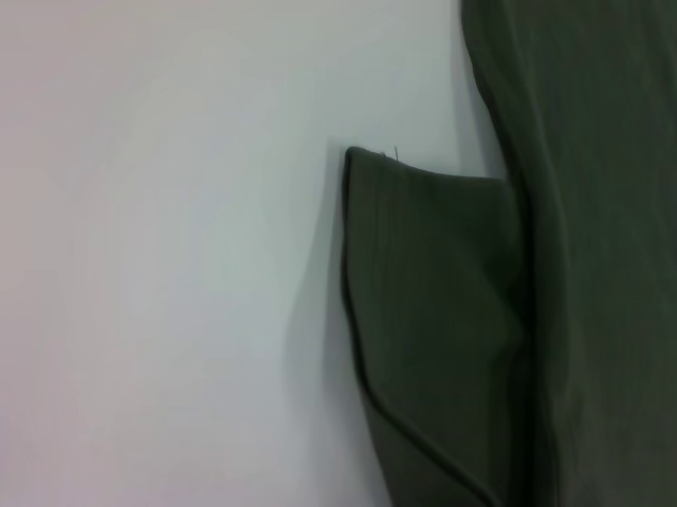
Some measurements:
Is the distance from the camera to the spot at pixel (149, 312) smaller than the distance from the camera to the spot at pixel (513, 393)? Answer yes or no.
yes
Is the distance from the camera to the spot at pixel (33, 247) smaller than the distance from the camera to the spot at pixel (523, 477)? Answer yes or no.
yes
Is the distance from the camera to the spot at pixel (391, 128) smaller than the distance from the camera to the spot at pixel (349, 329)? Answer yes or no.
no
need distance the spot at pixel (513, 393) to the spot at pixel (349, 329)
It's about 0.072 meters.
